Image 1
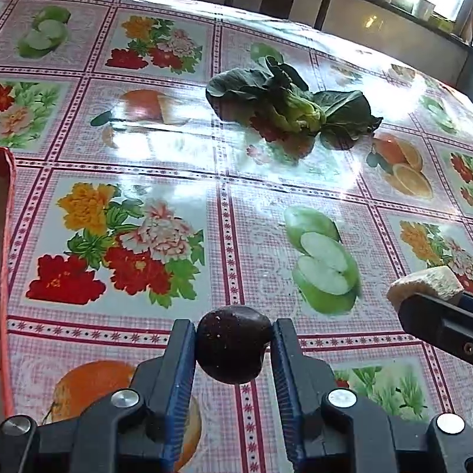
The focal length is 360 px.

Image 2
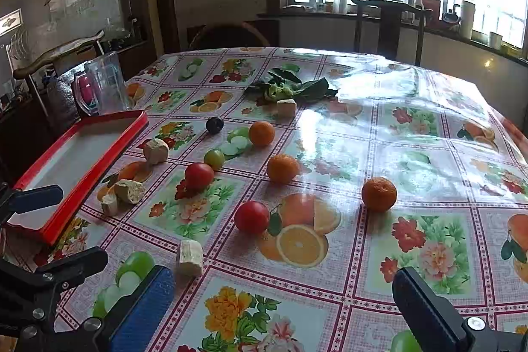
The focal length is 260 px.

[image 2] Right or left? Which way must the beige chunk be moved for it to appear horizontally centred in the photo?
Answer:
Right
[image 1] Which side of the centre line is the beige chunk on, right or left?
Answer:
Right
